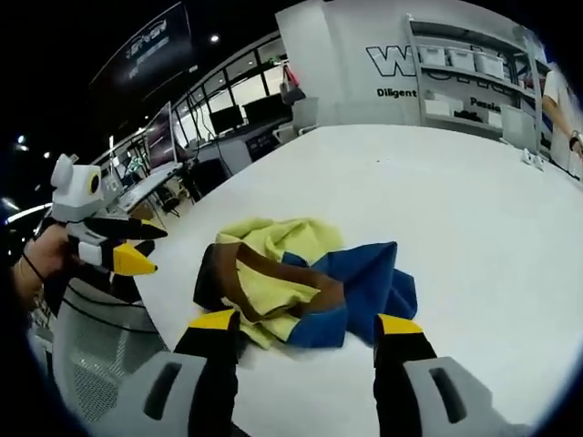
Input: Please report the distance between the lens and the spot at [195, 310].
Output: Approx. 22.9 centimeters
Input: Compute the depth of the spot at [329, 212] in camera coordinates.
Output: Approx. 33.8 centimeters
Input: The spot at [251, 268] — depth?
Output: Approx. 18.1 centimeters
